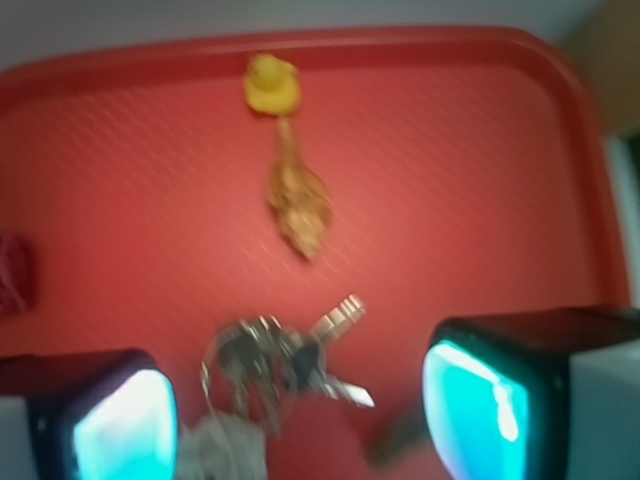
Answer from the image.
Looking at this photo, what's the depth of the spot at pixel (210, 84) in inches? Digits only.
8.0
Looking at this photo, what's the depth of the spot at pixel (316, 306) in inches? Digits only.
7.4
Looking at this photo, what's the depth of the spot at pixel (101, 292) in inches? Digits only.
7.0
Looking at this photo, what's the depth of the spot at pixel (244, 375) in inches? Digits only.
7.0
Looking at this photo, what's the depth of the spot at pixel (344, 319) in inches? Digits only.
7.4
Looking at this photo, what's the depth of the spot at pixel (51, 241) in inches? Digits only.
7.1
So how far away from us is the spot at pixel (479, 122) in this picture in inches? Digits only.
8.5
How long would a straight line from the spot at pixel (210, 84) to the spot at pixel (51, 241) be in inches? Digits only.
5.0
